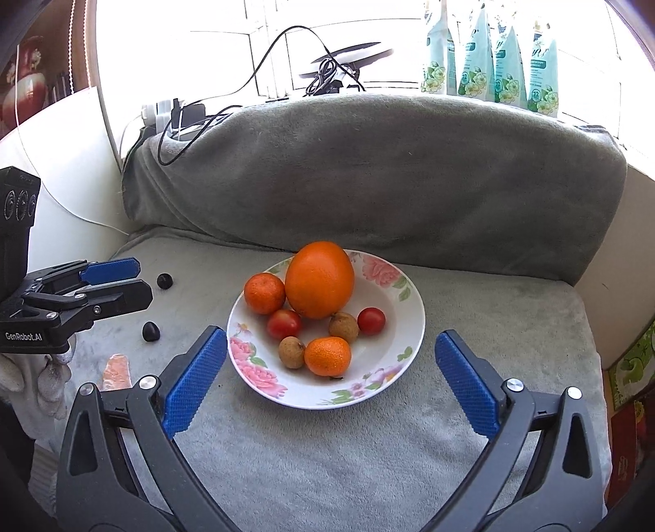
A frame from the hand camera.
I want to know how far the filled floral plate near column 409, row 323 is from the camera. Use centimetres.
20.6
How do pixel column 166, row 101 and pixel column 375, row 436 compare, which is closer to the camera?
pixel column 375, row 436
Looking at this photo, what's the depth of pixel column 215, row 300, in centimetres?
29.0
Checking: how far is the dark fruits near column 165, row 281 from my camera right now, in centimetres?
31.2
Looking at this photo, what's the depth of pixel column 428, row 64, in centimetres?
27.7
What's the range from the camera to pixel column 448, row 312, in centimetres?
23.5
